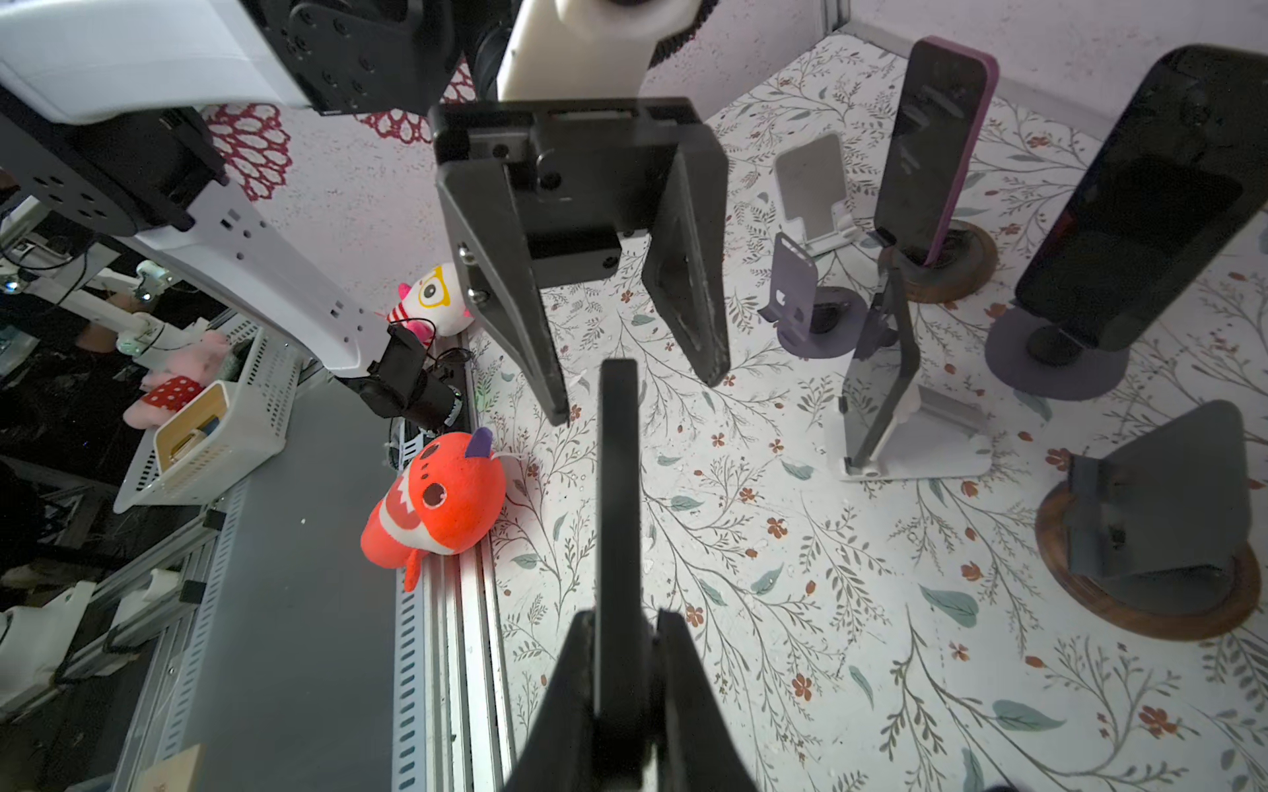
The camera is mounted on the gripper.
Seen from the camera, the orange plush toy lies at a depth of 420 millimetres.
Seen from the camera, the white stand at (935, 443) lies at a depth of 339 millimetres.
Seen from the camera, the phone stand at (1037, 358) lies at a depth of 345 millimetres.
